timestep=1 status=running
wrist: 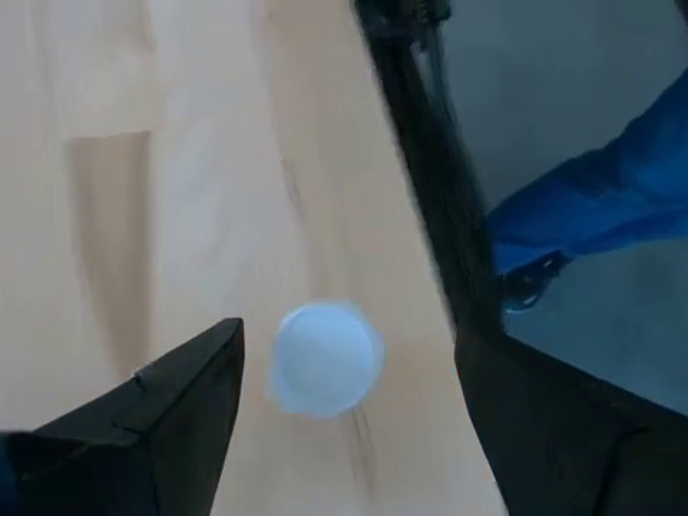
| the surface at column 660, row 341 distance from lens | 1.126m |
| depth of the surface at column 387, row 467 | 0.172m |
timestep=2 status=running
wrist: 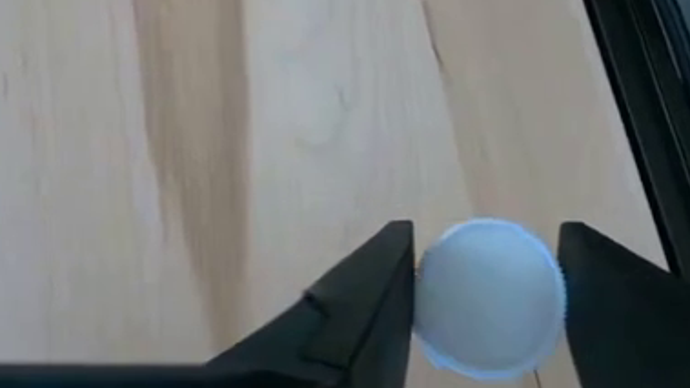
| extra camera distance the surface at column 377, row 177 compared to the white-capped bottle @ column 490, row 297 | 0.075m |
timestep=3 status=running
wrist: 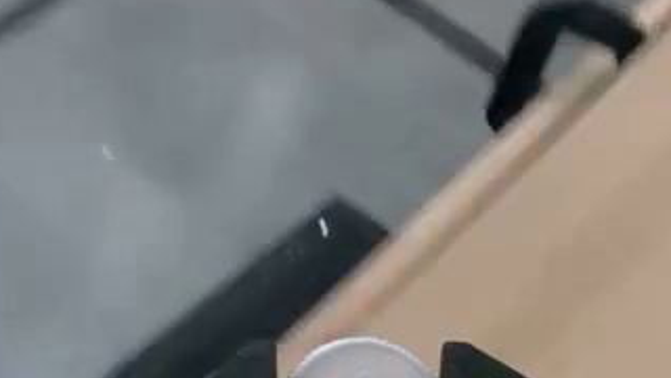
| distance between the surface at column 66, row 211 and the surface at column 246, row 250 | 0.380m |
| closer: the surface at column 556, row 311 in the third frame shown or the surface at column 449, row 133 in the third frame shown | the surface at column 556, row 311 in the third frame shown |
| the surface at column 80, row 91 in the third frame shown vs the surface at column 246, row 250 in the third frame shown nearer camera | the surface at column 246, row 250 in the third frame shown |
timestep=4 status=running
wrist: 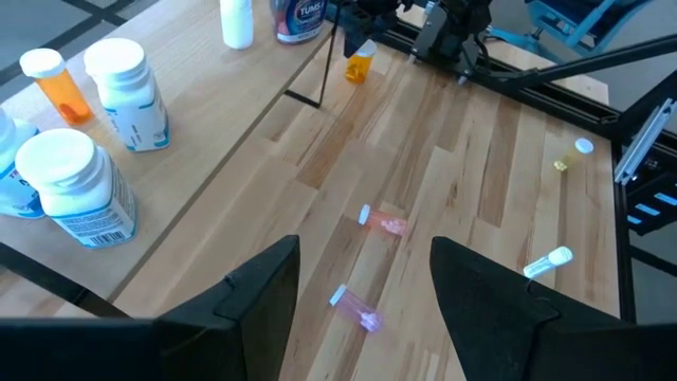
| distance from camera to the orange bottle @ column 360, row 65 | 0.583m |
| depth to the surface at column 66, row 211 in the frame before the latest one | 1.348m |
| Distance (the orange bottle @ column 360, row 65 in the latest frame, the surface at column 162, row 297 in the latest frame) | 0.456m |
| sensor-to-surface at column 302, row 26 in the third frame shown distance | 1.623m |
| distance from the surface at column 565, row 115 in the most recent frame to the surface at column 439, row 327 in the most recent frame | 0.508m |
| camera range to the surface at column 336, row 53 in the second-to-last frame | 1.583m |
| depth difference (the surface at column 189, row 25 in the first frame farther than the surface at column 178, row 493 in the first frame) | 0.139m |
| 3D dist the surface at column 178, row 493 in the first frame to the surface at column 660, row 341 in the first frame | 1.319m |
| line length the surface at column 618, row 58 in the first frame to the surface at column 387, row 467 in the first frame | 1.586m |
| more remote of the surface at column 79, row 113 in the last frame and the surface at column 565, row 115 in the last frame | the surface at column 565, row 115 in the last frame |
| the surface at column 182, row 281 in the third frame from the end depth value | 0.167m |
